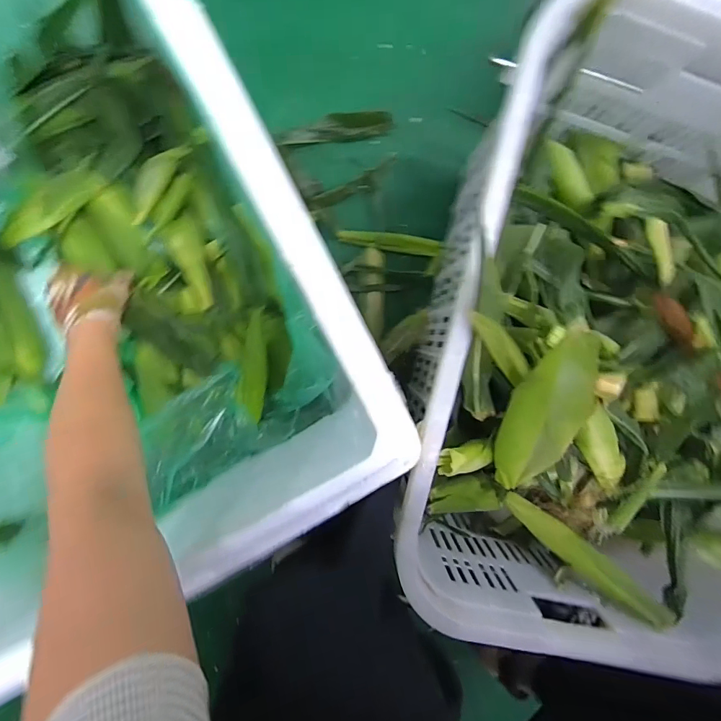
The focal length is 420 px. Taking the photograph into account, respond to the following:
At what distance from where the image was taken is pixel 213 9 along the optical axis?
601mm

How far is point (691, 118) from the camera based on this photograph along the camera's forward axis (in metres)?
0.48

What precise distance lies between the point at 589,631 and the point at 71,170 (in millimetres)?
790

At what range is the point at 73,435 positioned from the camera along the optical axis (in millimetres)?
311

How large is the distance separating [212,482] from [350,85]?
611mm

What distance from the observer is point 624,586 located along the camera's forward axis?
1.504 ft

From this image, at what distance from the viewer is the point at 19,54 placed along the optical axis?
41.8 cm

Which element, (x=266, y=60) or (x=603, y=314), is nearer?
(x=603, y=314)

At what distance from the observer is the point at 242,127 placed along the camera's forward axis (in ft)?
1.06

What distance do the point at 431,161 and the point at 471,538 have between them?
1.728 ft

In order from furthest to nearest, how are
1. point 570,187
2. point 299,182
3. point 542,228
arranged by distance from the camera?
point 299,182 > point 570,187 > point 542,228

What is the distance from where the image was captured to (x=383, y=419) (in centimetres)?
34.8

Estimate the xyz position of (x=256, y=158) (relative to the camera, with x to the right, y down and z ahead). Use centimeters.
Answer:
(-8.0, -15.6, 32.3)

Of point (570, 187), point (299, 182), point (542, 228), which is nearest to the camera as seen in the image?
point (542, 228)

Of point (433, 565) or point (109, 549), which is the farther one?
point (433, 565)

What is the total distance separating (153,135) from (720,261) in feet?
2.24

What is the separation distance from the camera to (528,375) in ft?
1.24

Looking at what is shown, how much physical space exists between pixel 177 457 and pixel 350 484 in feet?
0.84

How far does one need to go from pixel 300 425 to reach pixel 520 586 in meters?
0.31

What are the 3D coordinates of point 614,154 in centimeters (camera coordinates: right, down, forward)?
(30.5, -24.7, 50.0)

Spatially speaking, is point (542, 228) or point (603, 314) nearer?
point (542, 228)

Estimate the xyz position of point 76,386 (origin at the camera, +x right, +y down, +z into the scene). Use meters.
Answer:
(-0.234, 0.022, 0.345)

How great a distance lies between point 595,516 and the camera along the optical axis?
0.49 m
